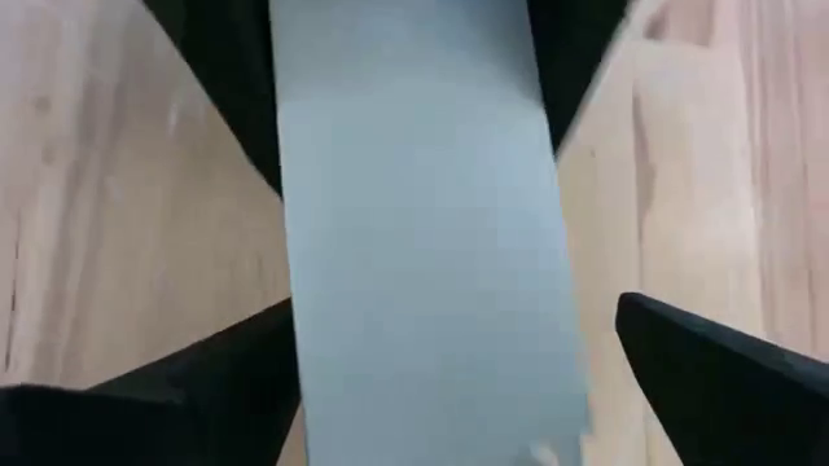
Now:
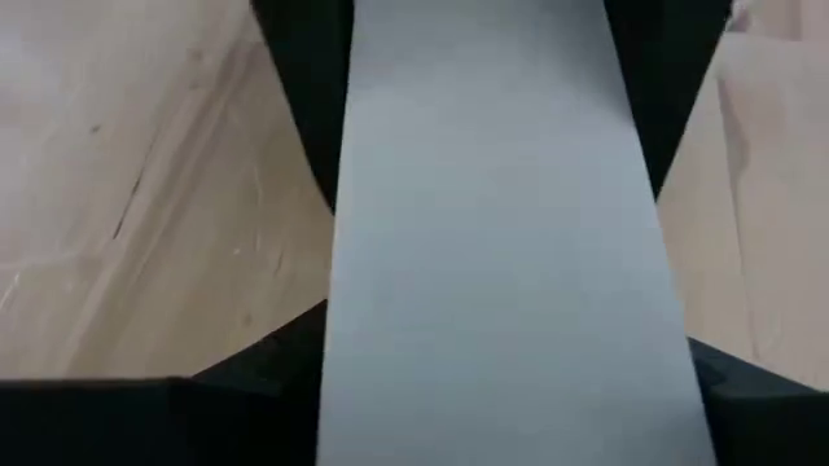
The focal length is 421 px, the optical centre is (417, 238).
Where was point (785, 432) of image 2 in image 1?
on the gripper
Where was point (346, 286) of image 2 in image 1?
moved
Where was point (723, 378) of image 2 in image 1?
on the gripper
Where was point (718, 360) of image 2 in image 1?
on the gripper
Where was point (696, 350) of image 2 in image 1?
on the gripper
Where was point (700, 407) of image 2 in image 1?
on the gripper
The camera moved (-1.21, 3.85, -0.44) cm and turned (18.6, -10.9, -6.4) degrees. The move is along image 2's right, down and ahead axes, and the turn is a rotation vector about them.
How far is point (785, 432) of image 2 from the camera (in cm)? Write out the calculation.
Match in image 1: it moves with the camera, so can't triangulate
Depth by eye ~ 4.3 cm
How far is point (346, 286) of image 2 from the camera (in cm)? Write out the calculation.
Match in image 1: it moved, so can't triangulate
Depth by eye ~ 6.5 cm
